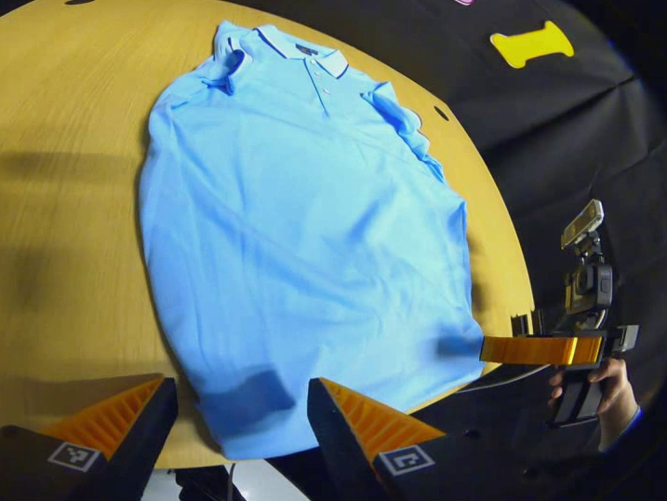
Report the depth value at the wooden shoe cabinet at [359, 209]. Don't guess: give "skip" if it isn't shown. skip
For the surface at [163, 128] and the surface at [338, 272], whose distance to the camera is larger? the surface at [338, 272]
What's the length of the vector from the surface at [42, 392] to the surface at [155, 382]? 6.4 cm
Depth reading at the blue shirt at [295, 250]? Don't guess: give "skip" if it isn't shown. 19.8 cm
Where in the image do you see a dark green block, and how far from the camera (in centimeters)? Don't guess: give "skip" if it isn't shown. skip
